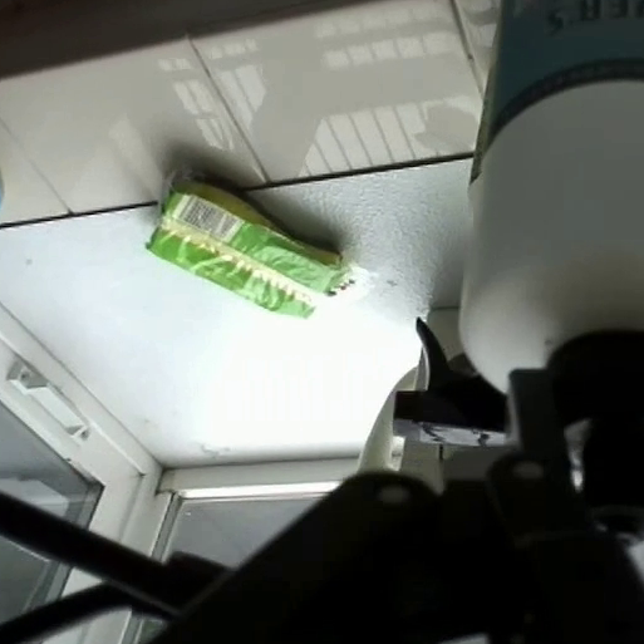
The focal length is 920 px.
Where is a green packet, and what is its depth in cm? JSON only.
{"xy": [249, 247], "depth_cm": 60.4}
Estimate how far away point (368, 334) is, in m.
0.697
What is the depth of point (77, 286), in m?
0.693
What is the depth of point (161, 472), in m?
0.892
